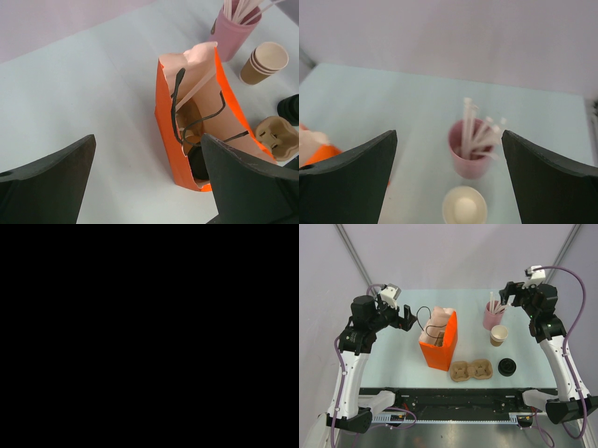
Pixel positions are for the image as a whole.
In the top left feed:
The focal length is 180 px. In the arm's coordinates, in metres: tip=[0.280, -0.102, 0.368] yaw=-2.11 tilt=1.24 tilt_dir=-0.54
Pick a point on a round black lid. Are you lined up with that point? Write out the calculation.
Round black lid: at (195, 162)
Spot straight below the gripper: (149, 167)
Offset right in the picture ≈ 0.102 m
Offset up in the picture ≈ 0.003 m
Picture right, in the arm's axes = (cos(yaw), sin(yaw)) = (cos(-2.11), sin(-2.11)) = (-0.513, -0.858)
Picture up, in the arm's axes = (-sin(yaw), cos(yaw)) = (0.858, -0.513)
Move = offset right · picture right + offset up · picture up = 0.102 · (-0.513, -0.858) + 0.003 · (0.858, -0.513) = (-0.050, -0.089) m
Goal = tip + move = (0.280, -0.102) + (-0.050, -0.089) = (0.230, -0.191) m
Distance to move = √((-0.050)² + (-0.089)²) = 0.102 m
Lined up (within 0.02 m)? 0.102 ≥ 0.02, so no
